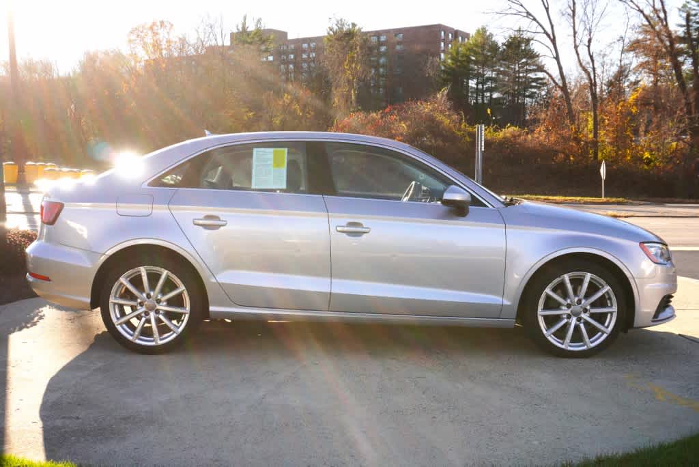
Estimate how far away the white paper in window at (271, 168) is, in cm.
526.2
